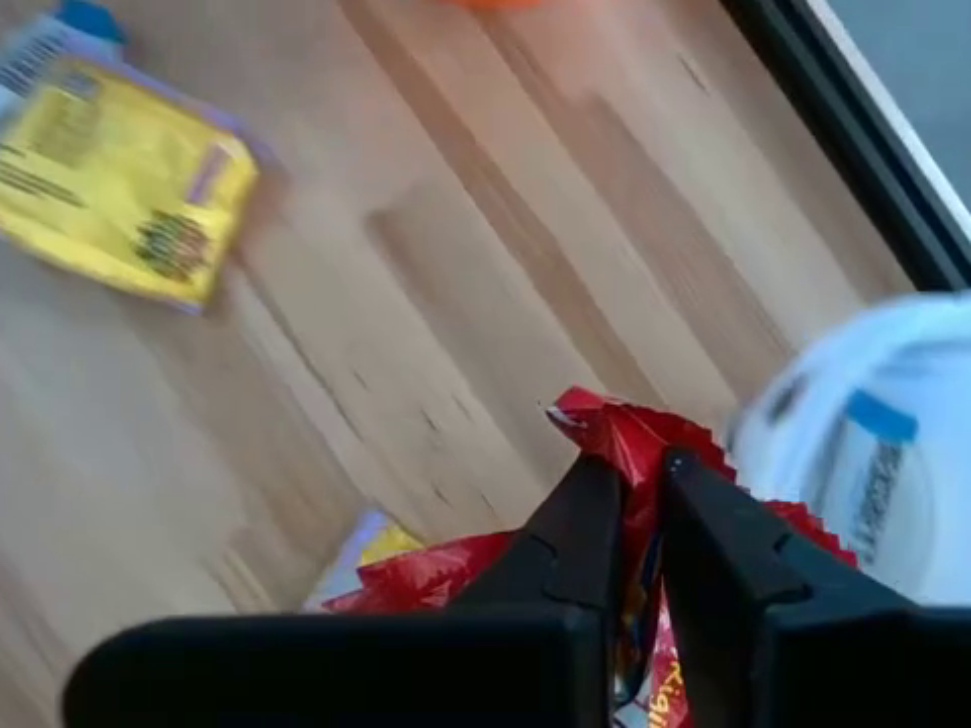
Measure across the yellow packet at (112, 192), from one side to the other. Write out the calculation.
Real size ≈ 7.1 cm
Opposite edges: (73, 270), (164, 89)
Apparent size = √((164 − 73)² + (270 − 89)²) = 203 px
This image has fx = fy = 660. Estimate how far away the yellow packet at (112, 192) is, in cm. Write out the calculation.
Depth = focal length × real size / apparent size = 660 × 7.1 / 203 = 23.1 cm
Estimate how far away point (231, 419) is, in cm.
24.6
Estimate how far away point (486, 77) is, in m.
0.270
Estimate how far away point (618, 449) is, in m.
0.099
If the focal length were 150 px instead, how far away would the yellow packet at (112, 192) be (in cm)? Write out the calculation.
Depth = focal length × real size / apparent size = 150 × 7.1 / 203 = 5.2 cm
